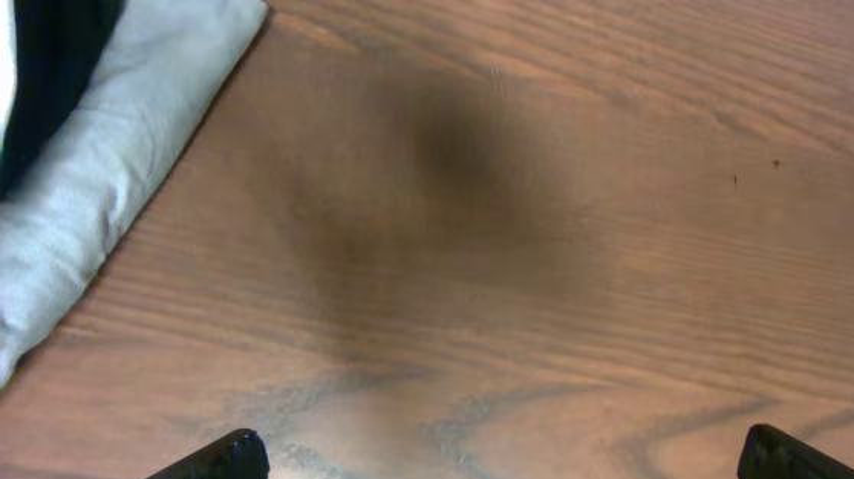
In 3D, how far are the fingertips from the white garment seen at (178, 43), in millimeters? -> 266mm
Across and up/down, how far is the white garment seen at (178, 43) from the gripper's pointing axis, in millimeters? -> 158mm left, 69mm up
